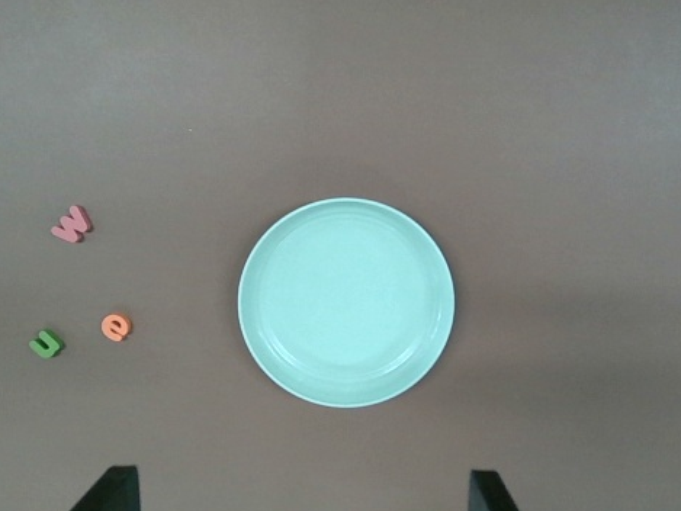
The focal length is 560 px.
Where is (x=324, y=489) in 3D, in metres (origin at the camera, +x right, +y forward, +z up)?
(-0.016, 0.575, -0.245)

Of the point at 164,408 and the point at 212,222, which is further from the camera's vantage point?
the point at 164,408

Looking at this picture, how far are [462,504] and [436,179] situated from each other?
13.24 inches

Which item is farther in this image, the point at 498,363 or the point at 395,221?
the point at 498,363

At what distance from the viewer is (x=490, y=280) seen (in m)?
0.530

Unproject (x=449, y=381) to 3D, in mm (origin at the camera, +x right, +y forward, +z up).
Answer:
(108, 549, -124)

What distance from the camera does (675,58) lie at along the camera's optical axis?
0.492 meters

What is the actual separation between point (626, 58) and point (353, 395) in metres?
0.392

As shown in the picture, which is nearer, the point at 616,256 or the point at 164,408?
the point at 616,256

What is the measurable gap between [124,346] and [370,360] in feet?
0.803

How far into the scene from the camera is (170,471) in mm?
577

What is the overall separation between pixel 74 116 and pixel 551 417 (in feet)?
1.765

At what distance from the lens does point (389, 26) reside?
495 mm

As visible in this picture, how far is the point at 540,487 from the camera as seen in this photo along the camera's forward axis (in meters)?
0.566

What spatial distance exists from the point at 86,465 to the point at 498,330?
44.6 cm

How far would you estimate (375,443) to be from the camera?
1.850 ft

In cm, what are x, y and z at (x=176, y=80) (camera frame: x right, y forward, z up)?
(-14.6, 50.8, 15.6)

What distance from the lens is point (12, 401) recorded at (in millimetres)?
569

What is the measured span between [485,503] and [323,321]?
1.356 ft

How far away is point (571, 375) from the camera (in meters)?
0.544

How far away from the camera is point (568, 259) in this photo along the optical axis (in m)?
0.525
